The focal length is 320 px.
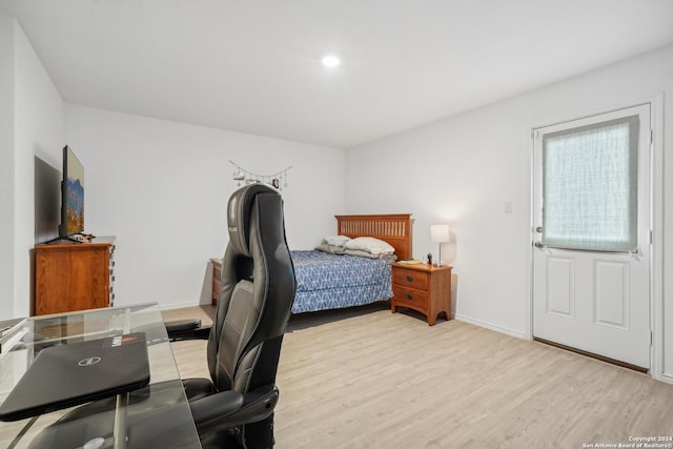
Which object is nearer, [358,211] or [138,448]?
[138,448]

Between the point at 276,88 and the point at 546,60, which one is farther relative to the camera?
the point at 276,88

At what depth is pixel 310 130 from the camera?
15.1 feet

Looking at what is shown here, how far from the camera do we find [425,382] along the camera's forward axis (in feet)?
7.48

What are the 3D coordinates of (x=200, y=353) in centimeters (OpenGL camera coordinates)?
(-118, -112, -274)

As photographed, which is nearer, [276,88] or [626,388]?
[626,388]

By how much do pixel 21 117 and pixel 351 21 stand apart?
7.59ft

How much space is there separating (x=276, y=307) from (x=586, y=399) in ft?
7.52

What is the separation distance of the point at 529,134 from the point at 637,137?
2.70ft

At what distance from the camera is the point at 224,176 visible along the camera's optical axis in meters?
4.55

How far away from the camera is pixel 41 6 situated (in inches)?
76.5

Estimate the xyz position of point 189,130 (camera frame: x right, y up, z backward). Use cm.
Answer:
(-199, 127, -431)

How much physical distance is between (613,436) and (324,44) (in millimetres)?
2995

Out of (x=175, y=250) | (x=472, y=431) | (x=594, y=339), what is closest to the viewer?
(x=472, y=431)

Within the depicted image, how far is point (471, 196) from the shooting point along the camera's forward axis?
3674 mm

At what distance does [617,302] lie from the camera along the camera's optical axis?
2.59 meters

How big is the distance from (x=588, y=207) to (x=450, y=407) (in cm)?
213

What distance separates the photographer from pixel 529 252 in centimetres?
314

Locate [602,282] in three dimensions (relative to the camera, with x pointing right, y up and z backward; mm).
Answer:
(2248, -490, -2684)

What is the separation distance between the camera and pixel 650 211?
7.96 feet

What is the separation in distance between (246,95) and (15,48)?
1.70 metres

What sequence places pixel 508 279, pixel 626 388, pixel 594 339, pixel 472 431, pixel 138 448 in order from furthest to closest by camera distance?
pixel 508 279 → pixel 594 339 → pixel 626 388 → pixel 472 431 → pixel 138 448

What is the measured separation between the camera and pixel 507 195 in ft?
10.9
